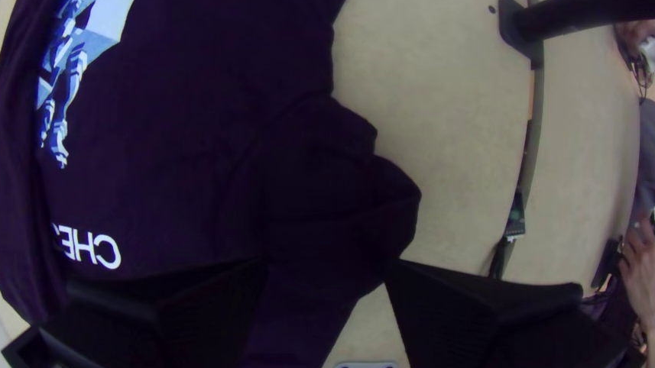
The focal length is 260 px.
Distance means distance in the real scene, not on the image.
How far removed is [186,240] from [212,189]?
0.04 meters

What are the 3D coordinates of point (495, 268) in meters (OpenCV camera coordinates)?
(0.130, 0.064, 0.166)

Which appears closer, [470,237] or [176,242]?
[176,242]

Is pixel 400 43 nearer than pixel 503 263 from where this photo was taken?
Yes

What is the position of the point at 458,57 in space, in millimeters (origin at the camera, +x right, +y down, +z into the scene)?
(84, -83, 142)

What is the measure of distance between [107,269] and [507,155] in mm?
306

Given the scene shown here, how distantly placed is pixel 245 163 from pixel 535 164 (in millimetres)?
211

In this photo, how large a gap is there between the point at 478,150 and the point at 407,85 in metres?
0.06

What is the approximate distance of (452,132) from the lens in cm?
15.0

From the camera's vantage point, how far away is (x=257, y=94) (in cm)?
13.3

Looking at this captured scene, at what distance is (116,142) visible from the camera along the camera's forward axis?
0.414 feet

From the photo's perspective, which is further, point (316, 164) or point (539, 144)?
point (539, 144)

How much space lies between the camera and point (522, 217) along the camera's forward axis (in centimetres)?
16.2

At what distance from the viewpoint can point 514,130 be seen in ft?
0.51

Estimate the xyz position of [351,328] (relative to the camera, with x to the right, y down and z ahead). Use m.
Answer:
(0.018, 0.103, 0.168)

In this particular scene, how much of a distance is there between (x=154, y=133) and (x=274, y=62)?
81 millimetres

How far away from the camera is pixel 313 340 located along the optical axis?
158 mm

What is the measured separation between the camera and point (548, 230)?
0.18m

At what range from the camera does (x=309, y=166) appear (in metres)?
0.14

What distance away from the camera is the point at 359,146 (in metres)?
0.14

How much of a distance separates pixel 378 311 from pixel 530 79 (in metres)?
0.21
